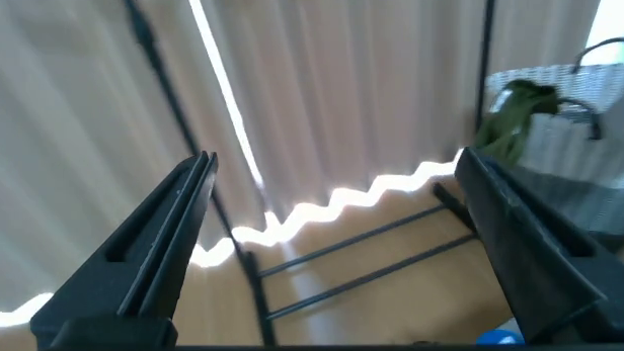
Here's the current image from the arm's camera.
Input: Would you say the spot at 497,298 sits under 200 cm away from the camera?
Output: yep
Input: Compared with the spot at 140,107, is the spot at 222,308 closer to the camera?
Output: nope
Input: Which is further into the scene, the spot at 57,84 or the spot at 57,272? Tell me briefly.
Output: It would be the spot at 57,272.
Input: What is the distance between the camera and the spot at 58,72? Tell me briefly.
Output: About 77.9 cm.
